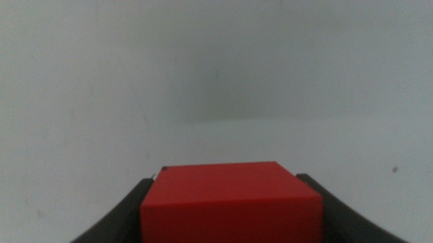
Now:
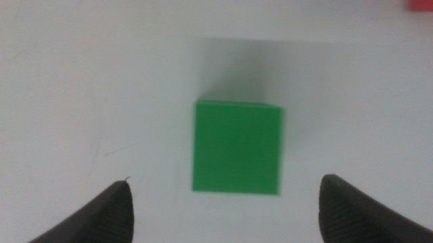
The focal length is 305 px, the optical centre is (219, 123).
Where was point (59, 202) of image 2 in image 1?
out of view
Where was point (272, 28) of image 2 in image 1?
out of view
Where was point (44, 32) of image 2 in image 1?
out of view
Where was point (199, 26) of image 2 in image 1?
out of view
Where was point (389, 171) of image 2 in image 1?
out of view
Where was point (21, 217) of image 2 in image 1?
out of view
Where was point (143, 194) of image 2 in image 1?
out of view
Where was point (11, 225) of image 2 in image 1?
out of view
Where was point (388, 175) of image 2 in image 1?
out of view
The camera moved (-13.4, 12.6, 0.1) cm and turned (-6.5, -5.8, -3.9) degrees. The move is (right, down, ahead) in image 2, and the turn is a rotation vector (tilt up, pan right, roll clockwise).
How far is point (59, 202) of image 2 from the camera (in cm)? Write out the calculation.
Match in image 1: out of view, so can't triangulate
Depth ~ 22.2 cm
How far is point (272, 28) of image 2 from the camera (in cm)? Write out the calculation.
Match in image 1: out of view, so can't triangulate
Depth ~ 21.1 cm
